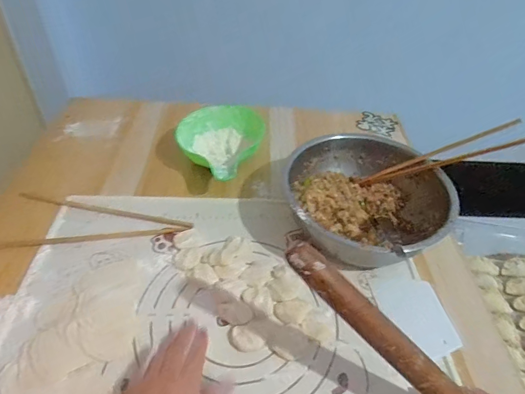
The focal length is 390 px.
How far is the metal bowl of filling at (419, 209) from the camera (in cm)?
55.5
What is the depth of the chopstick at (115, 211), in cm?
56.1
